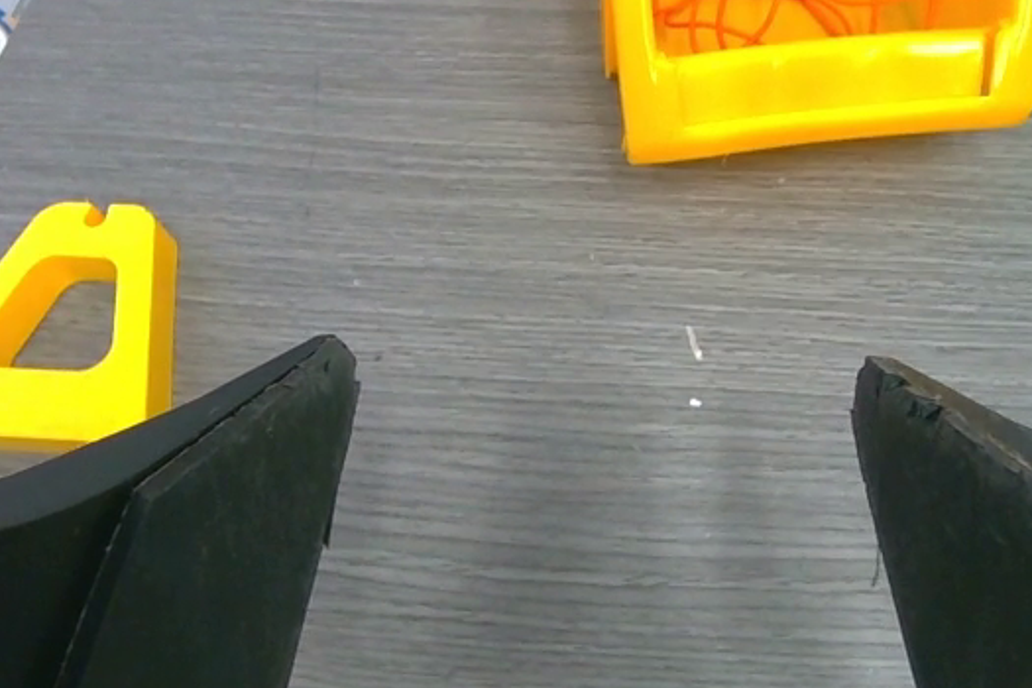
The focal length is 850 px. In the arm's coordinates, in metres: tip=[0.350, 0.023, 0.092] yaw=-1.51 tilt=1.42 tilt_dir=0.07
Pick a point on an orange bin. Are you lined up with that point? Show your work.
Orange bin: pixel (895, 52)
Going straight down, the gripper lands at: (612, 508)
Error right in the image ≈ 0.078 m
Error up in the image ≈ 0.111 m
Image right, in the arm's axes = (cos(yaw), sin(yaw)) = (cos(-1.51), sin(-1.51)) = (0.061, -0.998)
Image up, in the arm's axes = (-sin(yaw), cos(yaw)) = (0.998, 0.061)
Move = error right · image right + error up · image up = 0.078 · (0.061, -0.998) + 0.111 · (0.998, 0.061) = (0.116, -0.071) m
Target = tip + move = (0.350, 0.023) + (0.116, -0.071) = (0.466, -0.048) m
Length of the move = √(0.116² + (-0.071)²) = 0.136 m
Lined up (within 0.02 m)? 0.136 ≥ 0.02, so no
